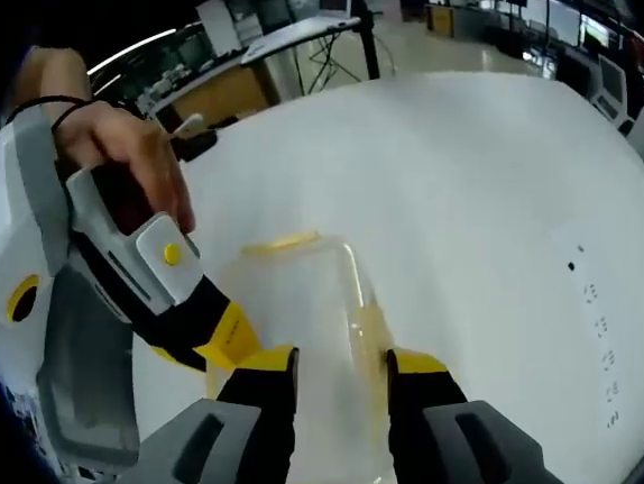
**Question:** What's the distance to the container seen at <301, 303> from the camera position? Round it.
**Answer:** around 22 centimeters

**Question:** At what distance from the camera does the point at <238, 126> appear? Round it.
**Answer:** around 47 centimeters

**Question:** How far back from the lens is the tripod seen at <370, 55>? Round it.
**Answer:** around 54 centimeters

